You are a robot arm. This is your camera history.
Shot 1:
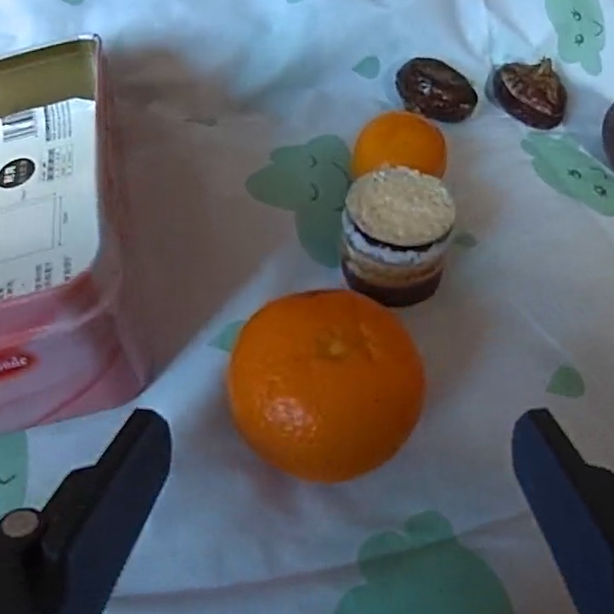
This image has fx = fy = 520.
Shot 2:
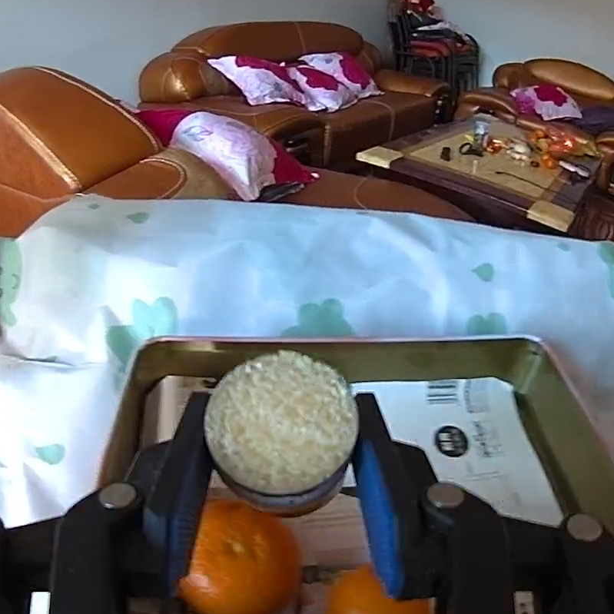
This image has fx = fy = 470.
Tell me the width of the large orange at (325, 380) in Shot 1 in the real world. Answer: Around 0.045 meters across.
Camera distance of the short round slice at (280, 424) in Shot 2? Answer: About 0.100 meters from the camera.
